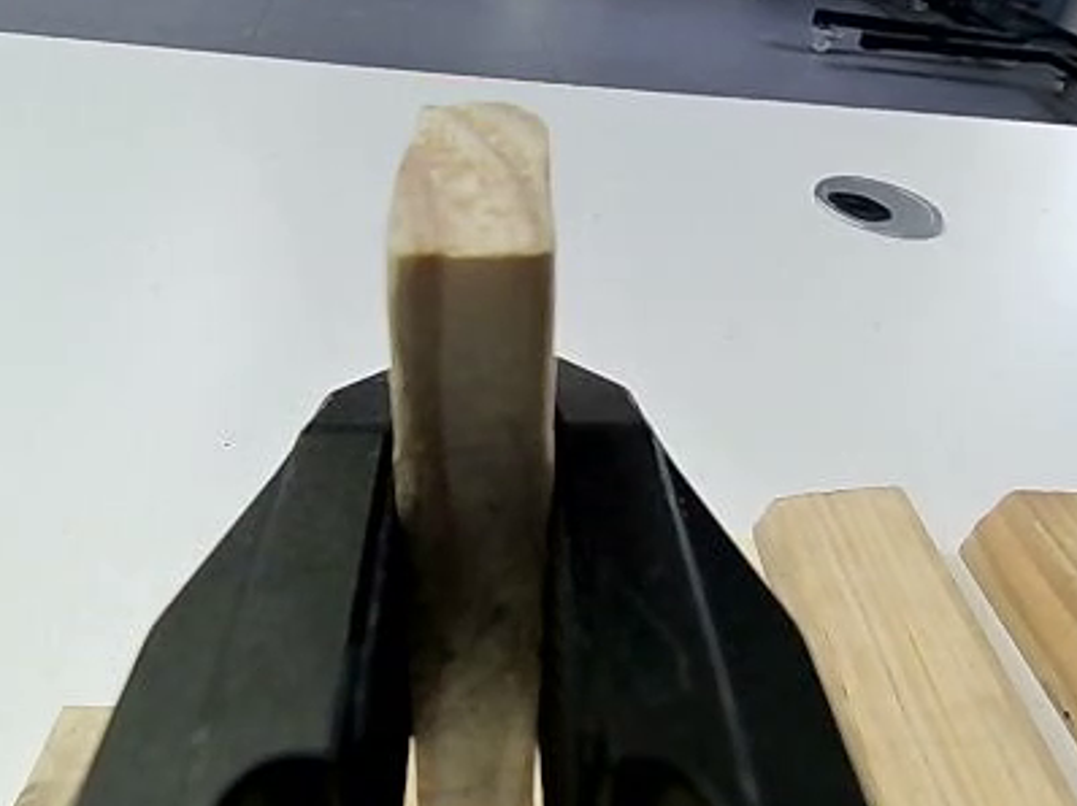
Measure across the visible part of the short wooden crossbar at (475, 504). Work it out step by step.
Physical size ≈ 1.3 cm
Endpoints: (397, 506), (551, 503)
Apparent size = √((551 − 397)² + (506 − 503)²) = 154 px
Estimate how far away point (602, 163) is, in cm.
39.5
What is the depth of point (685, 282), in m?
0.320
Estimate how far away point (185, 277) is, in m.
0.287
